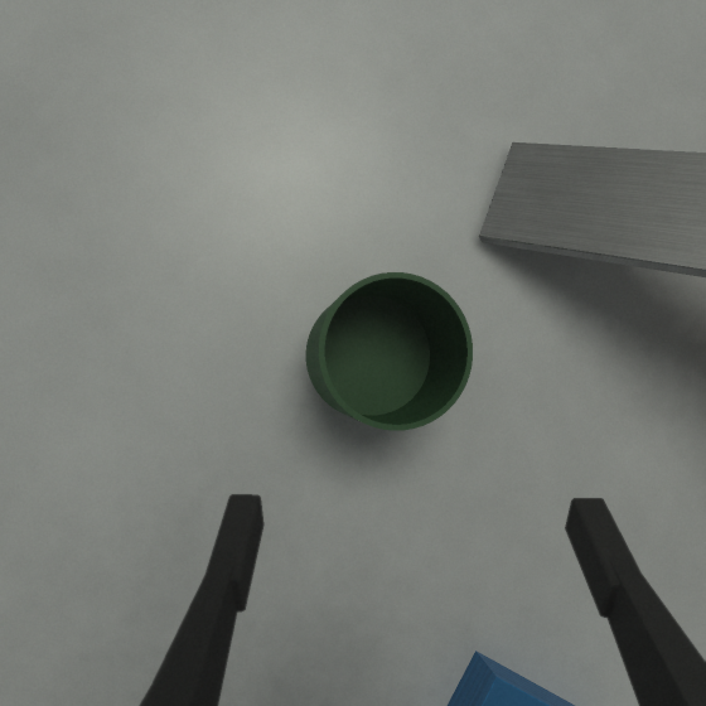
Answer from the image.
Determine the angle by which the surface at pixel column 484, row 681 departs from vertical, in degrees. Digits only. 0
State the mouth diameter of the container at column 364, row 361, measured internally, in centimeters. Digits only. 5.4
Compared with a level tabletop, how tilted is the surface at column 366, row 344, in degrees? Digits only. 0
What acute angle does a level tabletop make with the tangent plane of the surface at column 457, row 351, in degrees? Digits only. 90
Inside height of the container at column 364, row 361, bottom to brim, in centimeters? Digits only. 4.6
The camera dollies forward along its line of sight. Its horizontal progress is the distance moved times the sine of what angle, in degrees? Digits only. 10
